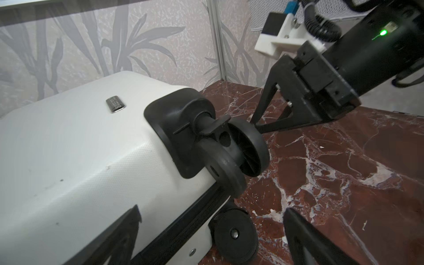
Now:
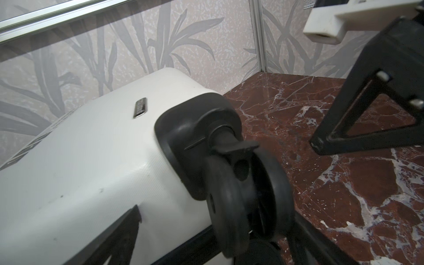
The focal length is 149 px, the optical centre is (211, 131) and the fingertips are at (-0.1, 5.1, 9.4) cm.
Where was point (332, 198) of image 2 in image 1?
[263, 191]
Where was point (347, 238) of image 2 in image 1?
[269, 222]
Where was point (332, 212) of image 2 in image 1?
[261, 202]
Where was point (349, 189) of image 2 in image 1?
[275, 183]
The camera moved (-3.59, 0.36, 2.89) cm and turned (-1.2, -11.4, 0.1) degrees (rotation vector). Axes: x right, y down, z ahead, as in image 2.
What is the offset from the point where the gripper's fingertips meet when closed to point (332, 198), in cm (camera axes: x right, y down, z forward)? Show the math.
Match in image 1: (263, 191)
Lens distortion: small
With the camera's turn undone = (263, 191) rotated by (1.2, 11.4, -0.1) degrees = (299, 193)
Shift in x = 299 - 332 = -33 px
Pixels from centre = 299 - 211 = 88 px
Depth = (focal length × move right - pixels from centre × move ahead) / shift = (149 × (-3.59) - 88 × 2.89) / (-33) = (-534.91 - 254.32) / (-33) = -789.23 / (-33) = 23.9 cm
Right of the camera ≈ 19.5 cm
Down from the camera ≈ 10.0 cm
From the fingertips = (right, down, depth) - fingertips = (19.5, 10.0, 23.9) - (-0.1, 5.1, 9.4) = (19.6, 4.9, 14.5) cm
Would the fingertips close on that exact spot? no
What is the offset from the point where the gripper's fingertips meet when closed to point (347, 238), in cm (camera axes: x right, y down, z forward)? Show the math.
Match in image 1: (269, 222)
Lens distortion: small
With the camera's turn undone = (269, 222) rotated by (1.2, 11.4, -0.1) degrees = (306, 227)
Shift in x = 306 - 347 = -41 px
Pixels from centre = 306 - 211 = 95 px
Depth = (focal length × move right - pixels from centre × move ahead) / shift = (149 × (-3.59) - 95 × 2.89) / (-41) = (-534.91 - 274.55) / (-41) = -809.46 / (-41) = 19.7 cm
Right of the camera ≈ 18.0 cm
Down from the camera ≈ 13.2 cm
From the fingertips = (right, down, depth) - fingertips = (18.0, 13.2, 19.7) - (-0.1, 5.1, 9.4) = (18.1, 8.1, 10.3) cm
Would the fingertips close on that exact spot? no
